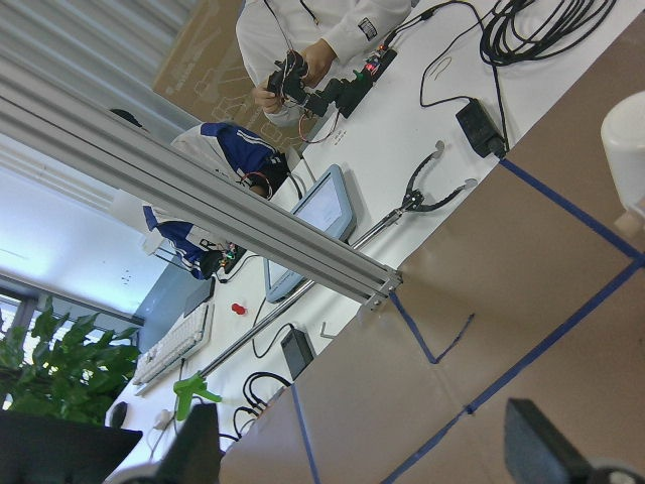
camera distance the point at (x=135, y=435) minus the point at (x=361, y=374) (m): 0.32
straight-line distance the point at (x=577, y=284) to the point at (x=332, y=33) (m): 1.06
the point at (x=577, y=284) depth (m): 0.48
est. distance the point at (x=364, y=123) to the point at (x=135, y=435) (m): 0.86
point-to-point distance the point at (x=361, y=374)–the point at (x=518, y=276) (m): 0.26
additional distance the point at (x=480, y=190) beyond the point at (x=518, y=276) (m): 0.10
